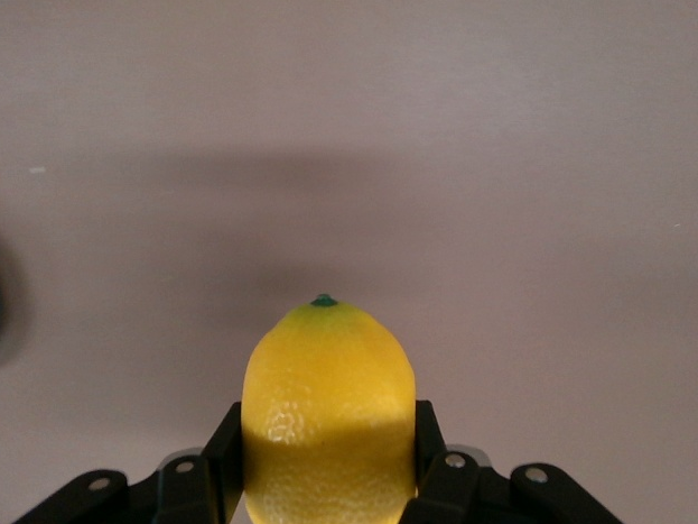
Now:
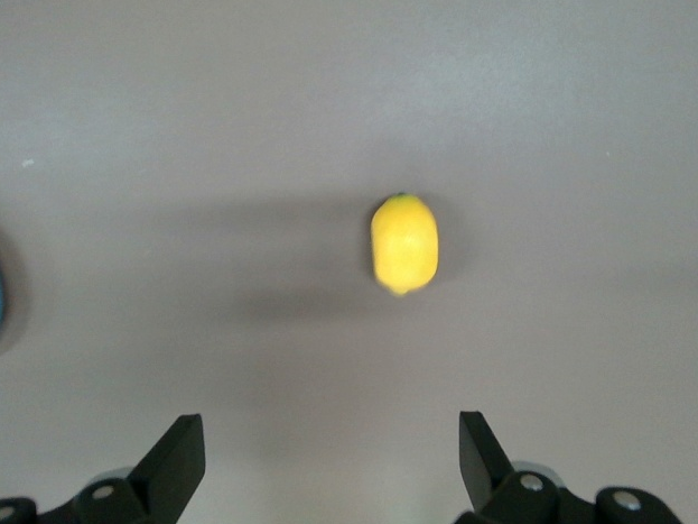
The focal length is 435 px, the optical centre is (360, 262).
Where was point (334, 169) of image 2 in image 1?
[382, 208]
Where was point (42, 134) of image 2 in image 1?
[55, 137]
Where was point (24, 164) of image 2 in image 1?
[32, 168]
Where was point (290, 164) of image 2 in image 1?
[335, 198]
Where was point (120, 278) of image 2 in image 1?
[133, 300]
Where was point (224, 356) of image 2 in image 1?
[241, 389]
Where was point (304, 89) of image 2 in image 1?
[359, 118]
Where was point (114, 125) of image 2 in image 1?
[140, 136]
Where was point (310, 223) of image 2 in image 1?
[350, 262]
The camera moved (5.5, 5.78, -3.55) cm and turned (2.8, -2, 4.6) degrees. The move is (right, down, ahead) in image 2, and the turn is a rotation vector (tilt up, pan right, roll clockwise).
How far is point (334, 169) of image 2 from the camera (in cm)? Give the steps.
Match in image 1: (382, 208)
Lens distortion: small
With the camera's turn undone = (382, 208) rotated by (-2.8, 2, -4.6) degrees = (394, 227)
Shift in x = 394 - 334 = 60 px
Pixels from centre = 394 - 360 = 34 px
Depth = (focal length * move right - pixels from centre * move ahead) / shift = (435 * 5.5 - 34 * (-3.55)) / 60 = (2392.5 - (-120.7)) / 60 = 2513.2 / 60 = 41.9 cm
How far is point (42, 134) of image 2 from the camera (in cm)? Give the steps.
Match in image 1: (55, 137)
Lens distortion: small
With the camera's turn undone = (55, 137) rotated by (-2.8, 2, -4.6) degrees = (73, 186)
Shift in y = 186 - 134 = 52 px
Pixels from centre = 186 - 262 = -76 px
Depth = (focal length * move down - pixels from centre * move ahead) / shift = (435 * 5.78 - (-76) * (-3.55)) / 52 = (2514.3 - 269.8) / 52 = 2244.5 / 52 = 43.2 cm
